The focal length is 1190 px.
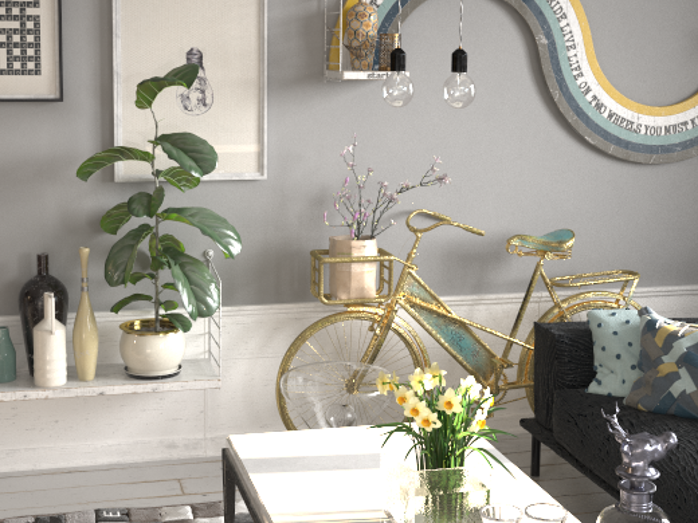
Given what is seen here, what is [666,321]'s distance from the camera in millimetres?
4145

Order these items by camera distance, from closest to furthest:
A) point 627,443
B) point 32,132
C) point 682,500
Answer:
point 627,443
point 682,500
point 32,132

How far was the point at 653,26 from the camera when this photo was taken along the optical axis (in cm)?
490

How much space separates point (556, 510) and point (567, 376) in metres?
2.06

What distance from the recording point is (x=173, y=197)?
14.8ft

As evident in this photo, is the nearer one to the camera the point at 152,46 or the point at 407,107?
the point at 152,46

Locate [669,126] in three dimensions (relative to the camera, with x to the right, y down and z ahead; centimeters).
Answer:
(133, -56, 495)

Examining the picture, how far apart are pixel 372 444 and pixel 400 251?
1563 millimetres

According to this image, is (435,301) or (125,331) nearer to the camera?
(125,331)

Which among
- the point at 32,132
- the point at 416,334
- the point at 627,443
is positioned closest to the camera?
the point at 627,443

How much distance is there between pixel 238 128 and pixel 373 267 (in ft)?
2.43

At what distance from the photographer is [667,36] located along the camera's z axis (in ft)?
16.2

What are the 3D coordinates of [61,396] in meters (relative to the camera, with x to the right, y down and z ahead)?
(-1.02, 0.48, 4.22)

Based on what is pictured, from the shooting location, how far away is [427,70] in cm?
468

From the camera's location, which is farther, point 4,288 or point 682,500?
point 4,288

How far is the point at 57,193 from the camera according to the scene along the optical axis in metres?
4.39

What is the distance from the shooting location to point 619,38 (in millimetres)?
4868

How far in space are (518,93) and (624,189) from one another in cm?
64

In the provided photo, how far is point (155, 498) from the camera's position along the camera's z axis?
168 inches

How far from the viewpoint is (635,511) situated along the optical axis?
2260mm

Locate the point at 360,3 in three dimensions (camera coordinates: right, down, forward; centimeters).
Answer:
(4, -97, 443)

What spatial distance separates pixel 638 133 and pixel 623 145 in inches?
3.2

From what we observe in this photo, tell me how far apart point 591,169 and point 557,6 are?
2.28 ft
